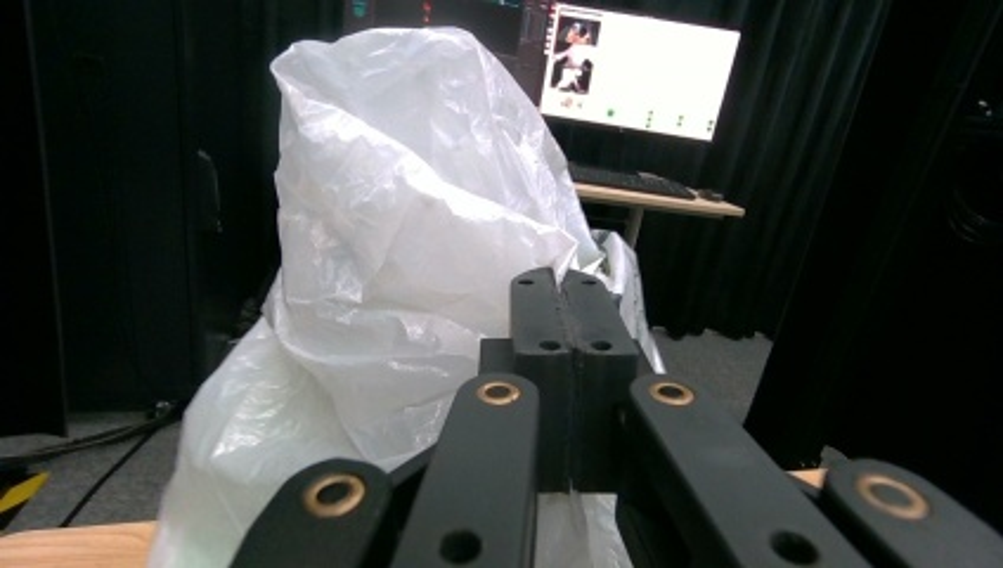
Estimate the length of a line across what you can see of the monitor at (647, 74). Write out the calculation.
Physical size ≈ 58.7 cm
Edges: (544, 58), (724, 87)
Apparent size = sqrt((724 - 544)^2 + (87 - 58)^2) = 182 px
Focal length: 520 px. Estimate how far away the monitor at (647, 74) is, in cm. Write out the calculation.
Depth = focal length * physical size / apparent size = 520 * 58.7 / 182 = 167.7 cm
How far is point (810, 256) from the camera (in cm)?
127.9
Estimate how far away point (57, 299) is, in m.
1.021
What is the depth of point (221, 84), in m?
1.346
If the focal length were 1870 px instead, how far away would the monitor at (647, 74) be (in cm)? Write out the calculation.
Depth = focal length * physical size / apparent size = 1870 * 58.7 / 182 = 603.1 cm
